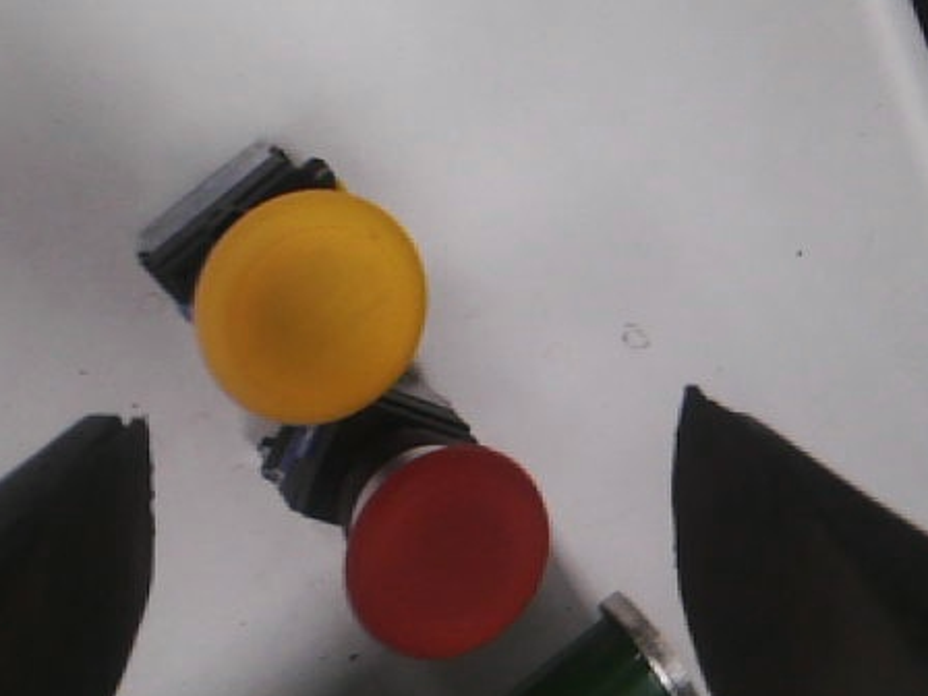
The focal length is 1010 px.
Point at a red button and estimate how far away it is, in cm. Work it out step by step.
Pixel: (448, 541)
Edge pixels: (369, 630), (525, 475)
Size in the image = sqrt((525 - 369)**2 + (630 - 475)**2) = 220 px
Physical size ~ 3.8 cm
Distance = focal length * physical size / size in the image = 1010 * 3.8 / 220 = 17.4 cm
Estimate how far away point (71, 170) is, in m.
0.217
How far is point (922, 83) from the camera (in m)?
0.294
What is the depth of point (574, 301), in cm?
26.6
